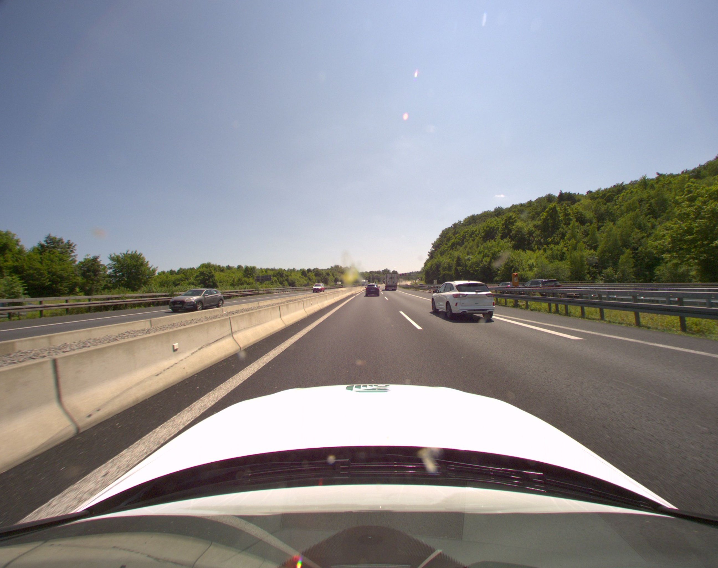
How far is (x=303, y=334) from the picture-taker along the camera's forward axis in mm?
8456

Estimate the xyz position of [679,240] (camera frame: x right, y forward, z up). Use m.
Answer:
(32.50, 27.65, 4.31)

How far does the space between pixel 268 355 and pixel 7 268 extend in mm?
46709

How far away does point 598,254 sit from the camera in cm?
5825

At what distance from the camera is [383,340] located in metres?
7.24

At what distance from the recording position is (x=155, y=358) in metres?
4.10

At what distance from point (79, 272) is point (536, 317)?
54.7m

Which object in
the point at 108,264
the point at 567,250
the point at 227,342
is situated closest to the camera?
the point at 227,342

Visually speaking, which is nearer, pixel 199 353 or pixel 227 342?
pixel 199 353

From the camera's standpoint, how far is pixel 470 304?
9750 mm

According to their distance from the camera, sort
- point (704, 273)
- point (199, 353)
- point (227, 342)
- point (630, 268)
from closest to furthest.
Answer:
point (199, 353) < point (227, 342) < point (704, 273) < point (630, 268)

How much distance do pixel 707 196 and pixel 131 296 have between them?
54.2 m

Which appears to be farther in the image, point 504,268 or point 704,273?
point 504,268

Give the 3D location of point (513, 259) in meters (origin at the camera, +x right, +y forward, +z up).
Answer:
(34.01, 61.20, 5.14)

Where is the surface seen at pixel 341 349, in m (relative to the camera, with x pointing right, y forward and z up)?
(-0.52, 6.25, -1.55)

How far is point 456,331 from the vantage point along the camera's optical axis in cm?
853

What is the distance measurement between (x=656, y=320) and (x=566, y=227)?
7096 cm

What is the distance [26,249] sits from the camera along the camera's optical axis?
1304 inches

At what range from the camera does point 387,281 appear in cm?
6119

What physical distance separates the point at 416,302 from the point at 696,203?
29.8 meters

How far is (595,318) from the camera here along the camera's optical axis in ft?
36.1

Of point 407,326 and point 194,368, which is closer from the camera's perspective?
point 194,368

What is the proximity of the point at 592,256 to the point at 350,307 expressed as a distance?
6489 cm
